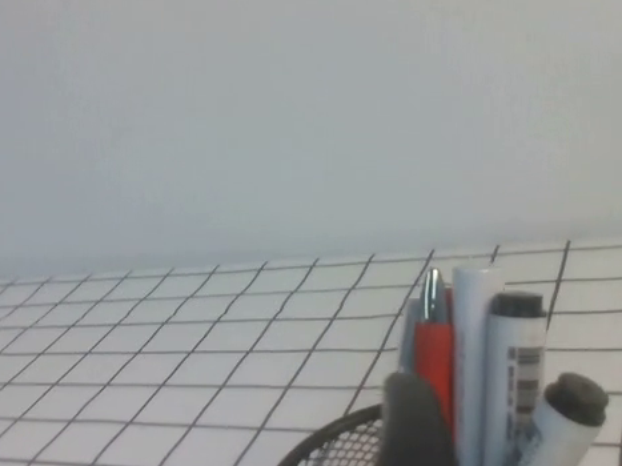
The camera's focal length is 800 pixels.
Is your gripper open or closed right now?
I can't tell, because my gripper's jaws aren't clearly visible in this view.

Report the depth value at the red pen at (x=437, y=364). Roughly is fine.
24 centimetres

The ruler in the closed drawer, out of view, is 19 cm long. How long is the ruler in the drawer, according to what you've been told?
19 cm

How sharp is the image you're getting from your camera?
It's rather soft, with the dark object nearest the camera noticeably blurred.

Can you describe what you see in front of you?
I see a dark mesh holder with markers and a red pen in it, in front of a white surface with a grid of dark lines and a plain pale wall.

